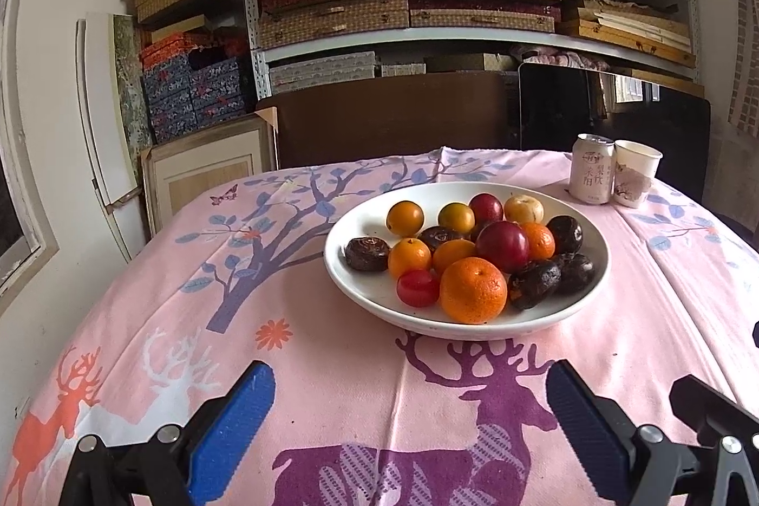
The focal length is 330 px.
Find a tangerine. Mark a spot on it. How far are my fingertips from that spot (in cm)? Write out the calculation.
Where the fingertips would meet: pixel (409, 358), depth ~ 13.1 cm
Tangerine: pixel (472, 292), depth ~ 21.1 cm
Forward = object depth - fingertip depth = 21.1 - 13.1 = 8.0 cm
Right of the fingertips ~ 4.1 cm
Down from the fingertips ~ -2.1 cm
Straight-line distance = sqrt(forward**2 + right**2 + down**2) = sqrt(8.0**2 + 4.1**2 + (-2.1)**2) = 9.2 cm
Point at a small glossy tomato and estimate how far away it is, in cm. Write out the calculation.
Position in the image: (418, 285)
Edge pixels: (417, 270), (417, 307)
Size in pixels = 307 - 270 = 37 px
True size ~ 2.7 cm
Depth = focal length * true size / size in pixels = 330 * 2.7 / 37 = 24.1 cm
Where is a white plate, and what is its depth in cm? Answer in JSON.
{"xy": [352, 221], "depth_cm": 33.7}
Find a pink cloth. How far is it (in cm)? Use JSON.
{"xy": [478, 485], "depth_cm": 14.5}
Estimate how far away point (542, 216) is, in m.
0.33
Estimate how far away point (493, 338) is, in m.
0.20
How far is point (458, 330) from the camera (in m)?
0.19
